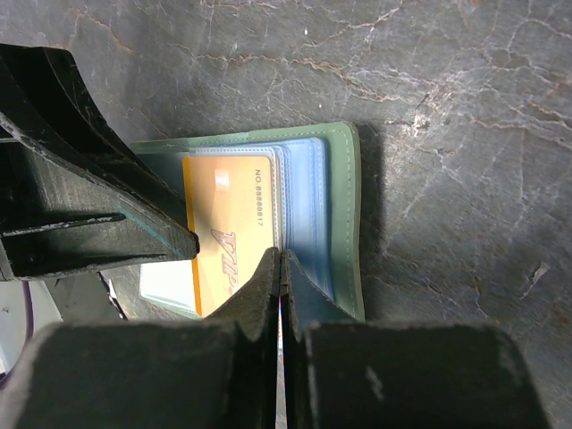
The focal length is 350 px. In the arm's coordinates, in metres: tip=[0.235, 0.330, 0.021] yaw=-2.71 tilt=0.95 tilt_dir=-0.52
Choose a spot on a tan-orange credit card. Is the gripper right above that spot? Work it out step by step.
Tan-orange credit card: pixel (227, 188)
Where the gripper would land: (294, 251)
Error right in the picture ≈ -0.026 m
Error up in the picture ≈ 0.029 m
Picture right, in the arm's axes = (cos(yaw), sin(yaw)) = (cos(-2.71), sin(-2.71)) = (-0.908, -0.418)
Picture up, in the arm's axes = (-sin(yaw), cos(yaw)) = (0.418, -0.908)
Move = error right * picture right + error up * picture up = -0.026 * (-0.908, -0.418) + 0.029 * (0.418, -0.908) = (0.036, -0.015) m
Goal = tip + move = (0.235, 0.330) + (0.036, -0.015) = (0.271, 0.315) m
Distance to move = sqrt(0.036^2 + (-0.015)^2) = 0.039 m
Lined up (within 0.02 m)? 0.039 >= 0.02, so no
